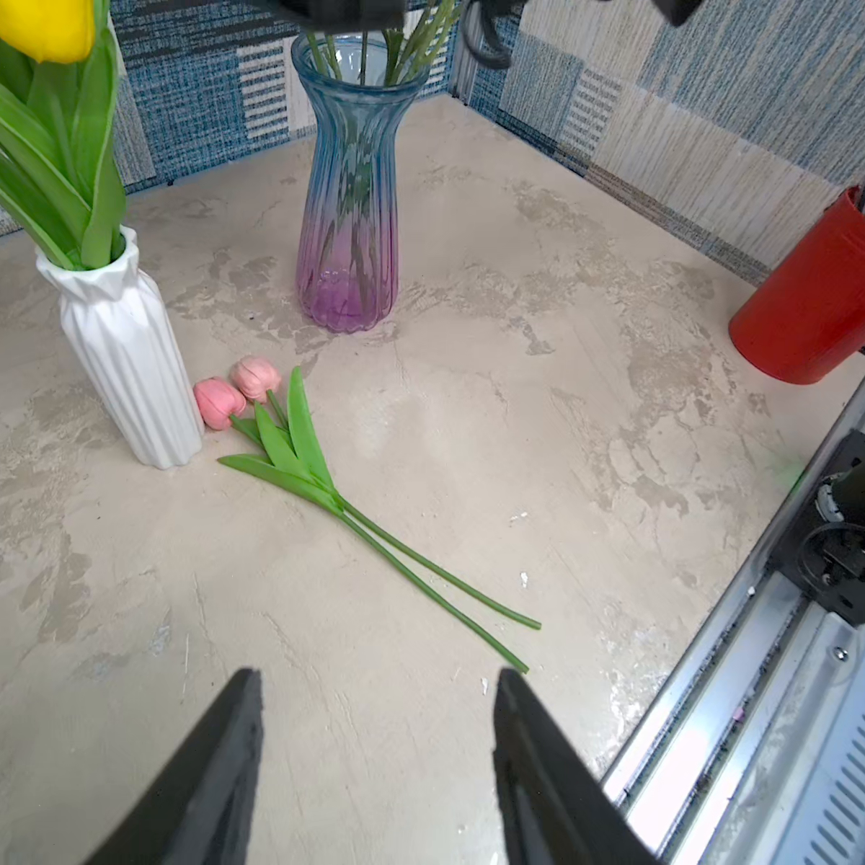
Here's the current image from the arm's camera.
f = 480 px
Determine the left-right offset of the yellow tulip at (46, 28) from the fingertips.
Left by 4.0 inches.
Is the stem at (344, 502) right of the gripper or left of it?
Left.
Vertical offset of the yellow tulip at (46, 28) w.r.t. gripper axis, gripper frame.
Up by 4.8 inches.
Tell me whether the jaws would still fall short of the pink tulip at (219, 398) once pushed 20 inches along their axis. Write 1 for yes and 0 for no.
0
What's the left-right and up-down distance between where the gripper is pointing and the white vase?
Left by 6.0 inches, then up by 0.5 inches.
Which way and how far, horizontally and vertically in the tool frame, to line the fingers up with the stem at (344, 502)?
Left by 1.2 inches, then down by 5.6 inches.
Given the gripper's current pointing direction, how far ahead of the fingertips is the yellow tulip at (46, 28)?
4.7 inches.
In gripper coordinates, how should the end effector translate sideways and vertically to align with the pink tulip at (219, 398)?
Left by 5.3 inches, then down by 3.0 inches.
